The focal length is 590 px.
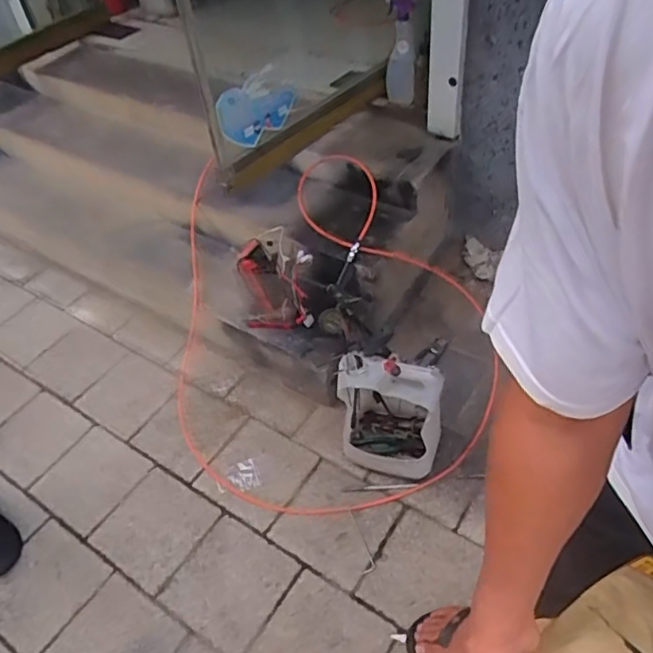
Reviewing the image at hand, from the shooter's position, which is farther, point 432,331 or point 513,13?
point 432,331

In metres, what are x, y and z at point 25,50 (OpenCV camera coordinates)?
(-1.055, -0.969, 2.074)

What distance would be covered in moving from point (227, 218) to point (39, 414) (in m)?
0.783

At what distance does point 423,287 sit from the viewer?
1.779 m

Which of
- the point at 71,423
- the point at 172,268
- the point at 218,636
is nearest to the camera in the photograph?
the point at 218,636

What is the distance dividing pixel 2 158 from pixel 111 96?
47.3cm

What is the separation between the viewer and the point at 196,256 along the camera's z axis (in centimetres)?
169.4

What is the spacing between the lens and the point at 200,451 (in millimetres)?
1563

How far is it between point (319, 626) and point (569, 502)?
37.25 inches

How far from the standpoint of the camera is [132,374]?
5.733 feet

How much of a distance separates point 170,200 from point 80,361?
0.581 meters

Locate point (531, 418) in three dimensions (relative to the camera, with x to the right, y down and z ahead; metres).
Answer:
(0.157, 0.070, 0.452)

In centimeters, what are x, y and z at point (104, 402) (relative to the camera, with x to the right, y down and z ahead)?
(-63.7, 21.8, 169.6)

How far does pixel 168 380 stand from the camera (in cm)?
170.8

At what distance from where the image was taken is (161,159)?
6.388ft

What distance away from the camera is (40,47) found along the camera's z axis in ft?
6.904

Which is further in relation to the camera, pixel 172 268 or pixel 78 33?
pixel 78 33

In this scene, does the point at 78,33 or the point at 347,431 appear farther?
the point at 78,33

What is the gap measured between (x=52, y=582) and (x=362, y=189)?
127.4 cm

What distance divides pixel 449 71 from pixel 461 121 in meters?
0.135

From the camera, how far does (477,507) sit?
138.6cm

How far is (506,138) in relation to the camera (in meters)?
1.659

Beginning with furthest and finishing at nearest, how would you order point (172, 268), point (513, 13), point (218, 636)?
point (172, 268) > point (513, 13) > point (218, 636)
